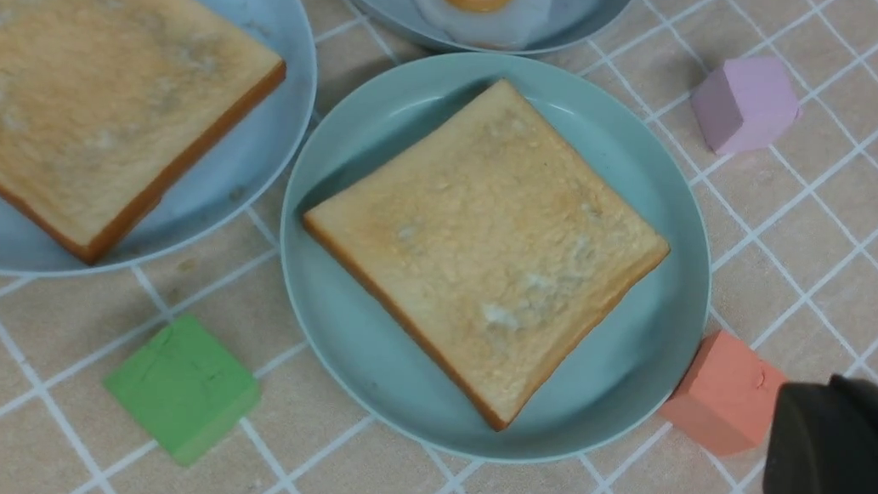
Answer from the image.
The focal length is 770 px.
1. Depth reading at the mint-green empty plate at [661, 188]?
~36.7 centimeters
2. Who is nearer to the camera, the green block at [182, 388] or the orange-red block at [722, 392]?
the green block
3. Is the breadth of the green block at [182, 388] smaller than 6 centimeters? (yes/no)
yes
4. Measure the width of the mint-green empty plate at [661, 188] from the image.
~18.4 centimeters
